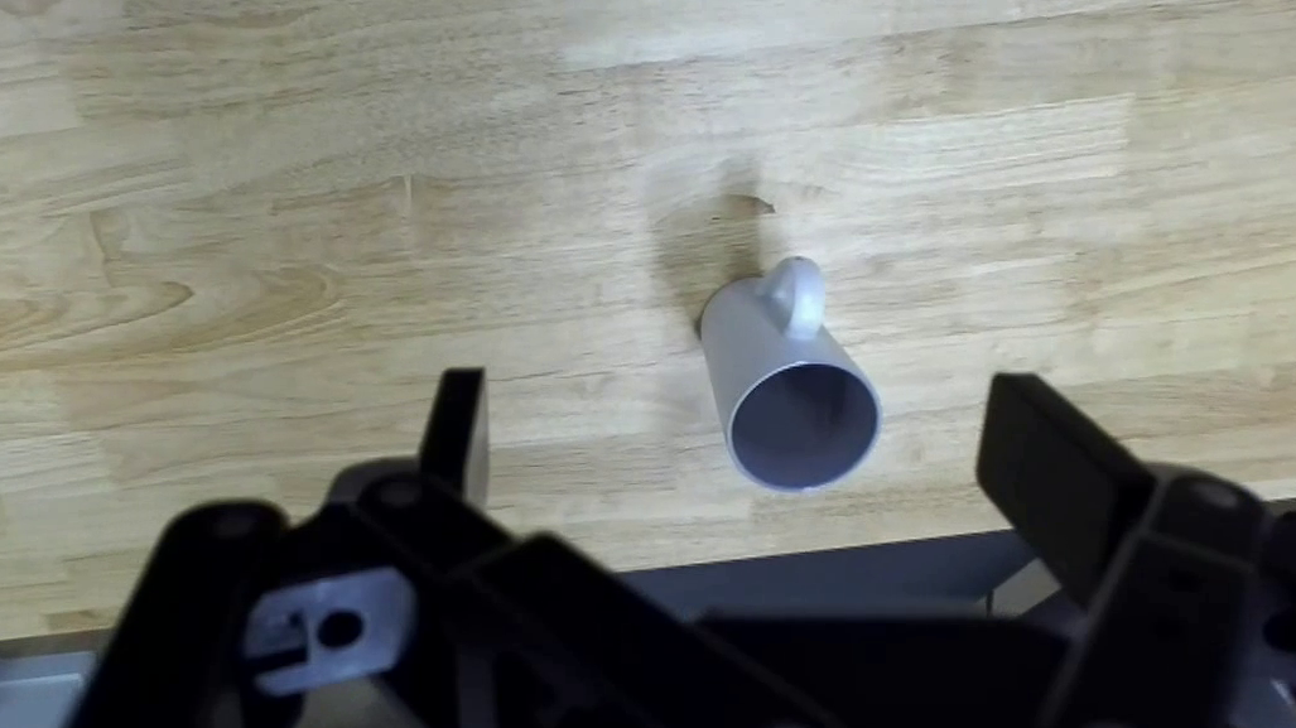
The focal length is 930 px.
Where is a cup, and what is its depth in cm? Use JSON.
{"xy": [746, 333], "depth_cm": 53.3}
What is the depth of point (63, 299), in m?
0.59
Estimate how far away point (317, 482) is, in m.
0.66
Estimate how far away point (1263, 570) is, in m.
0.11
